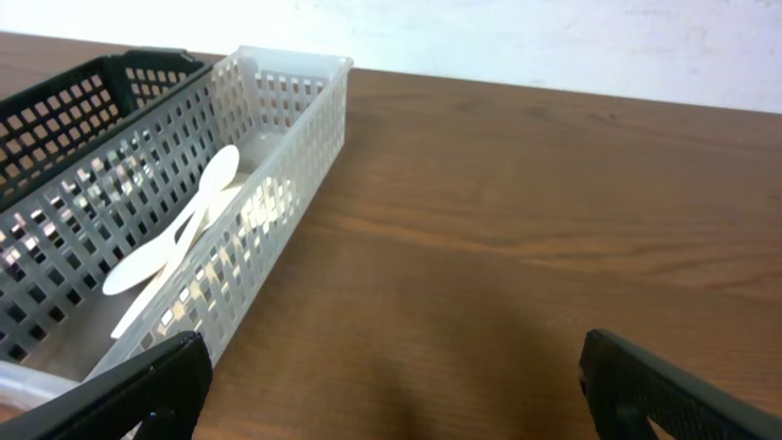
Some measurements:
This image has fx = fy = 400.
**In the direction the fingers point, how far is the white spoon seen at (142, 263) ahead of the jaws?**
Approx. 17.1 centimeters.

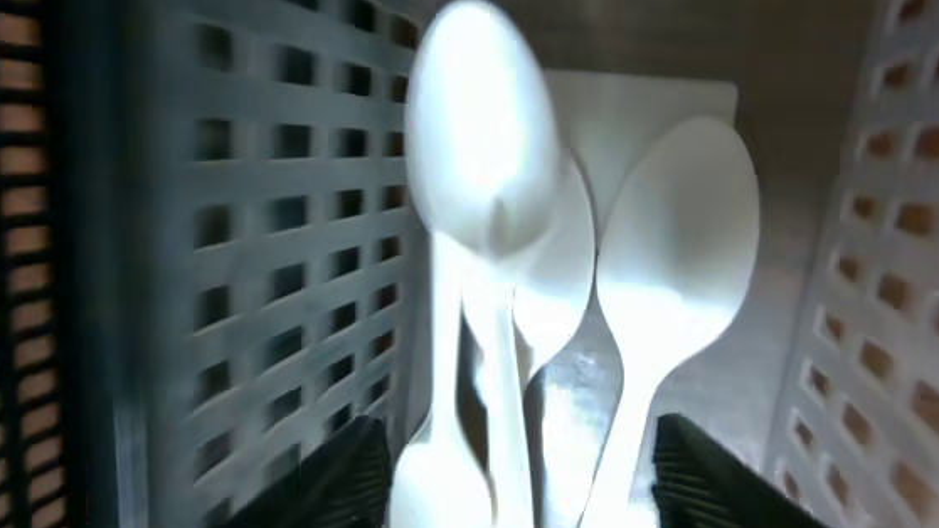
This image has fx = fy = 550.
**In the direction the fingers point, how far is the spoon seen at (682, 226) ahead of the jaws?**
Approx. 5.5 centimeters.

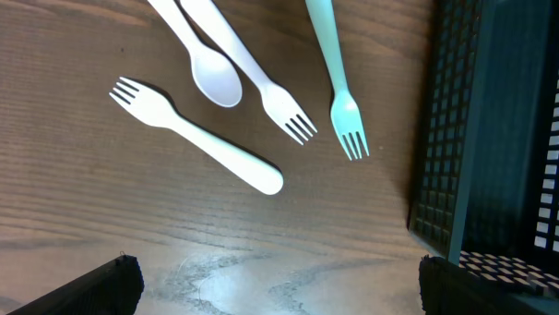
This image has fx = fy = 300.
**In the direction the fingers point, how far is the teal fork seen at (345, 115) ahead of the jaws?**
Approx. 17.9 centimeters.

